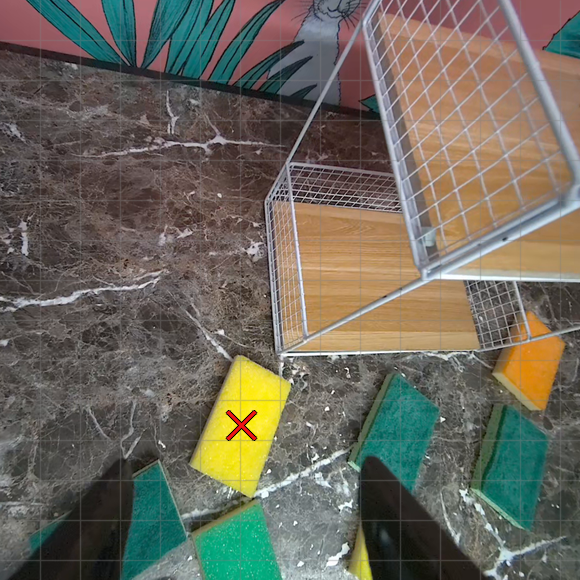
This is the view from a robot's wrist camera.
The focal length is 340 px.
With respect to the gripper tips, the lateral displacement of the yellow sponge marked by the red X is 0.1 cm right.
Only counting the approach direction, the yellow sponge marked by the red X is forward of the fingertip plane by 19.2 cm.
